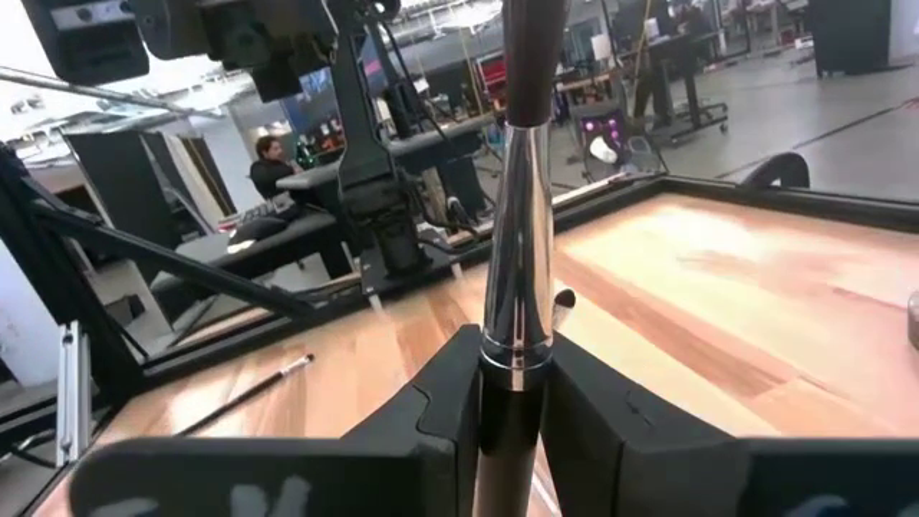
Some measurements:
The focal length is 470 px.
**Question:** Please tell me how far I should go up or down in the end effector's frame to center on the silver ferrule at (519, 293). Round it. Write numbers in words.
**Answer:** Two centimetres up.

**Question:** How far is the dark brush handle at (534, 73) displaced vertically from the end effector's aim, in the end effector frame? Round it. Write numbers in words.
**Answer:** Six centimetres up.

